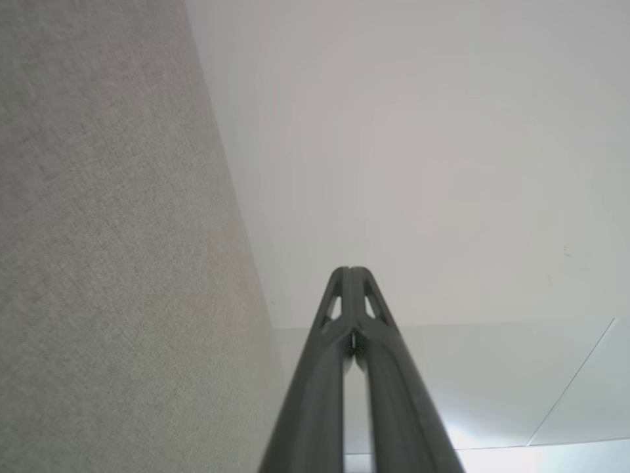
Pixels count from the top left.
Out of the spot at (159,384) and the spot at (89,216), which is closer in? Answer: The spot at (89,216).
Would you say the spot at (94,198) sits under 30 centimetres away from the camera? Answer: Yep.
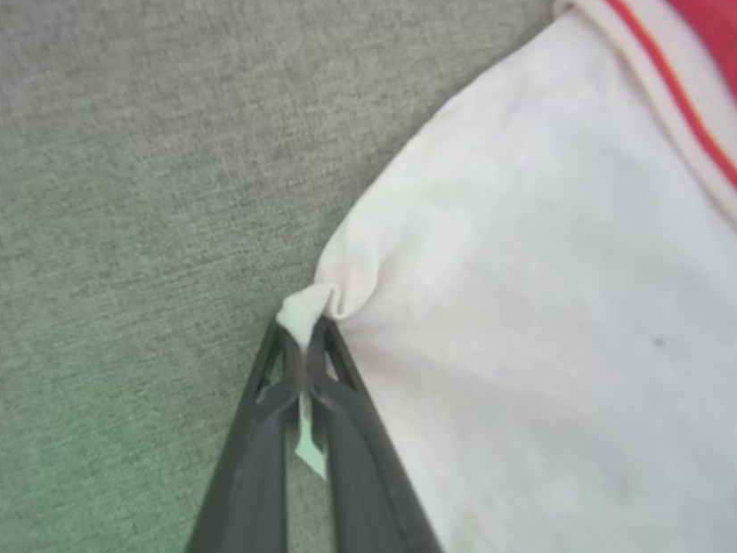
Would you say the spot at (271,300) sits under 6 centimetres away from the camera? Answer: Nope.
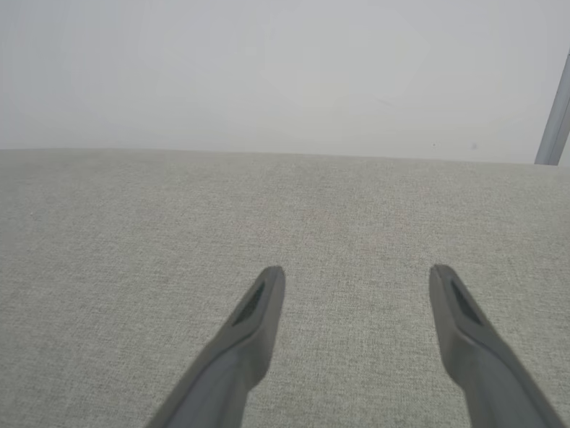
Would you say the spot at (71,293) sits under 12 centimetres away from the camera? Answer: Nope.
